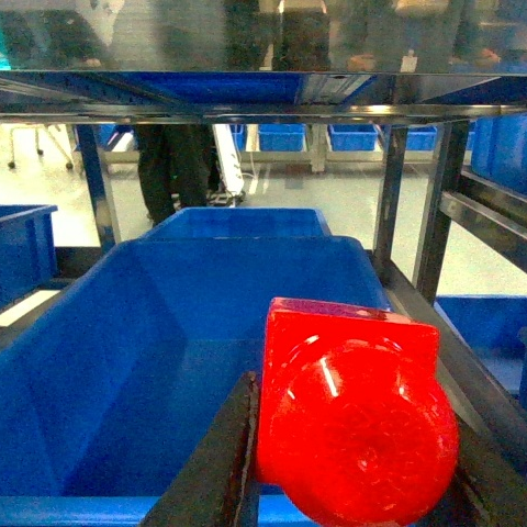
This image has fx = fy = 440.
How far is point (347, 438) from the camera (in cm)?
6.3
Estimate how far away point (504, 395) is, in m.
0.510
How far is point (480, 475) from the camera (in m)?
0.070
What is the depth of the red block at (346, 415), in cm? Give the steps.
Real span ≈ 3.1 cm
Edge pixels: (259, 408), (457, 424)
Span in pixels = sqrt((457 - 259)^2 + (424 - 408)^2) = 199 px
Depth = focal length * real span / span in pixels = 440 * 3.1 / 199 = 6.9 cm
